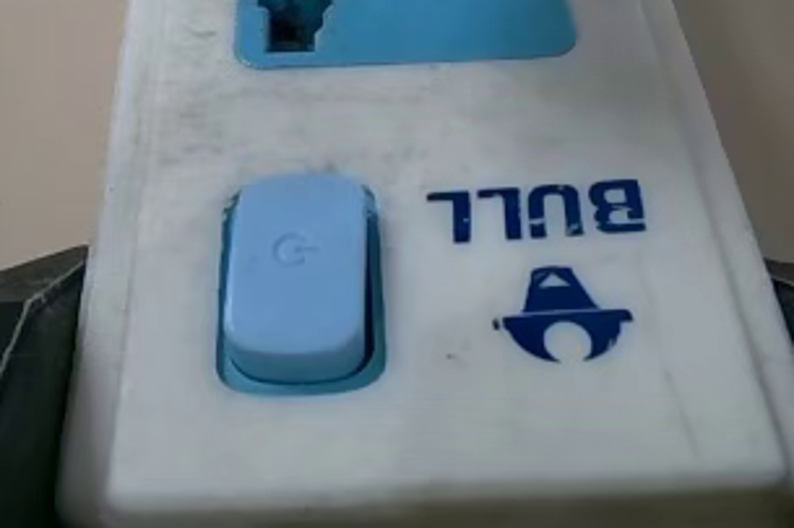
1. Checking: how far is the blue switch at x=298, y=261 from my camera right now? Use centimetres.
Roughly 7.8 centimetres.
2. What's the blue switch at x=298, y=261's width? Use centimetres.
It's about 1.1 centimetres across.
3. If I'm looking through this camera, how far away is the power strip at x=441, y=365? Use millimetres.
The depth is 75 millimetres.
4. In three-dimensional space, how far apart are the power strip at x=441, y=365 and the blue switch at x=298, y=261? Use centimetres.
That's roughly 1.3 centimetres.
